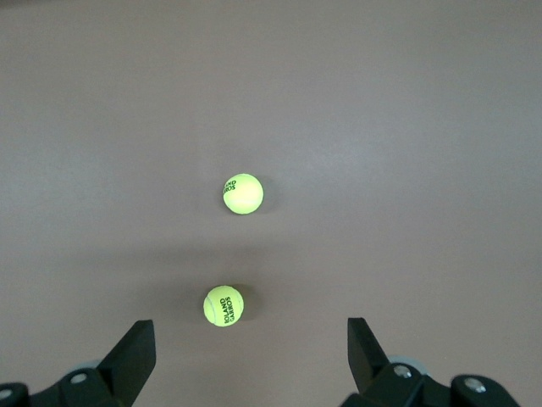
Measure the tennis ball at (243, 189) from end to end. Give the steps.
Real span ≈ 6.6 cm
Edges: (243, 174), (243, 214)
Span in the image = 214 - 174 = 40 px
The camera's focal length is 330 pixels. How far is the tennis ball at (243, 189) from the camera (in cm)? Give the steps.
Distance = focal length · real span / span in the image = 330 · 6.6 / 40 = 54.5 cm
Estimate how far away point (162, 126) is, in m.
0.591
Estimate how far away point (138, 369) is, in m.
0.130
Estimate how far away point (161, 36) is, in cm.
58.6
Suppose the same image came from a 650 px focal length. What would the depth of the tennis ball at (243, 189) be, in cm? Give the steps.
Distance = focal length · real span / span in the image = 650 · 6.6 / 40 = 107.2 cm
